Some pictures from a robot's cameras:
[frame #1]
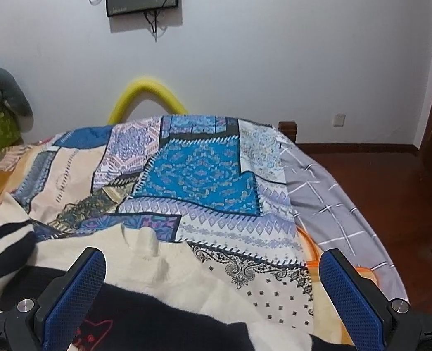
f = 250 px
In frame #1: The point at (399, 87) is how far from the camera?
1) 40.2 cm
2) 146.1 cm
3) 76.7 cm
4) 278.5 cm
2) 146.1 cm

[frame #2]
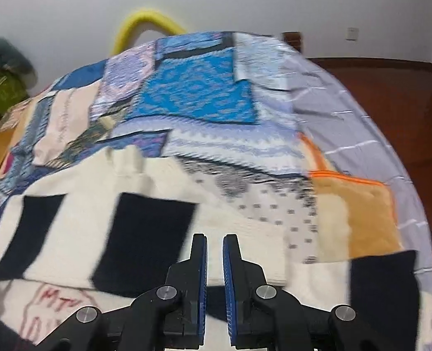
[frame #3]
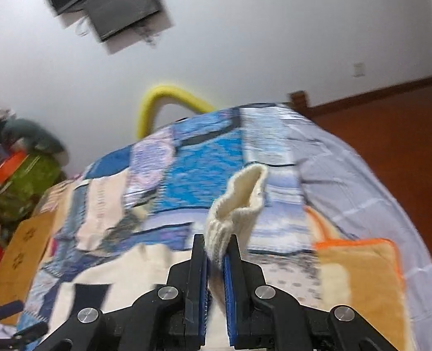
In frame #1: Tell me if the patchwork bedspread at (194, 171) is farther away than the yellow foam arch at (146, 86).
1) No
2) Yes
1) No

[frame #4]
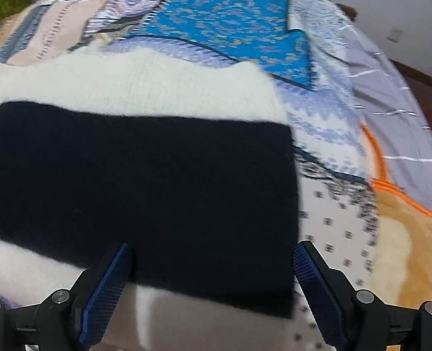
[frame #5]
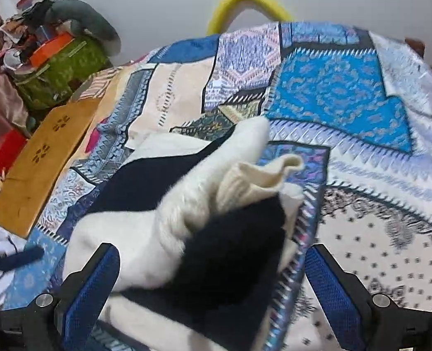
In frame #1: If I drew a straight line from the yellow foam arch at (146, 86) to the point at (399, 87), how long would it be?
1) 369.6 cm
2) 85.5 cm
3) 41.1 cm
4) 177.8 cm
4) 177.8 cm

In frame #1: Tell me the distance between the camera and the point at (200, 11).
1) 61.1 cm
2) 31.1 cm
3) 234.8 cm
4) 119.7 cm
4) 119.7 cm

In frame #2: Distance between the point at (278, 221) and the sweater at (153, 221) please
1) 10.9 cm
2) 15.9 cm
2) 15.9 cm

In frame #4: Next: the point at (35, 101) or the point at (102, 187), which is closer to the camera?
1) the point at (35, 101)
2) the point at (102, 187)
2) the point at (102, 187)

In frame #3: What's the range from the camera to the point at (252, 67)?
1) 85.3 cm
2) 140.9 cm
2) 140.9 cm

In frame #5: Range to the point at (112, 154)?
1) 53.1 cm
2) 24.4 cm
1) 53.1 cm

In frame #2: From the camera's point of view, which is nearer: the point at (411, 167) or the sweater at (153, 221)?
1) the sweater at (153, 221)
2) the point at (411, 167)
1) the sweater at (153, 221)

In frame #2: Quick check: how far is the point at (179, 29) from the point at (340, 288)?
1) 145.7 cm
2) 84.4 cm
1) 145.7 cm

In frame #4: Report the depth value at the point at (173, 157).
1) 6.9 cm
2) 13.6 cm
2) 13.6 cm

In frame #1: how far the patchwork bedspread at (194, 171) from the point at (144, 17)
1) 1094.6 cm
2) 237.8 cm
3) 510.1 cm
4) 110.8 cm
4) 110.8 cm

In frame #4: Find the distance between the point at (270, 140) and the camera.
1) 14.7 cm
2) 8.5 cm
1) 14.7 cm

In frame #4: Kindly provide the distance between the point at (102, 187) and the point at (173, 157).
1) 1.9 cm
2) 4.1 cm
2) 4.1 cm

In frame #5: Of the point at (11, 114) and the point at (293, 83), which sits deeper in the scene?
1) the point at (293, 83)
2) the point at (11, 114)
2) the point at (11, 114)

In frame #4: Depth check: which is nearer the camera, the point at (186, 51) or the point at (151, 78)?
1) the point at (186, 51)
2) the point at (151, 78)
2) the point at (151, 78)

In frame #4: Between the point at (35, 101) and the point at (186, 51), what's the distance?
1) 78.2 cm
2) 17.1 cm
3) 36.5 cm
2) 17.1 cm

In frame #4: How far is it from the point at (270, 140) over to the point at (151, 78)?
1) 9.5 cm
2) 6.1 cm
1) 9.5 cm

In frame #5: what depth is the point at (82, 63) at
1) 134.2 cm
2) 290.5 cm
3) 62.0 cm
1) 134.2 cm

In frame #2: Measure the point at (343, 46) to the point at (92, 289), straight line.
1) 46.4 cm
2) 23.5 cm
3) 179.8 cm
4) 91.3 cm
3) 179.8 cm

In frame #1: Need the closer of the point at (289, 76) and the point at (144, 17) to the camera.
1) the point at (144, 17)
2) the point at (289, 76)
1) the point at (144, 17)

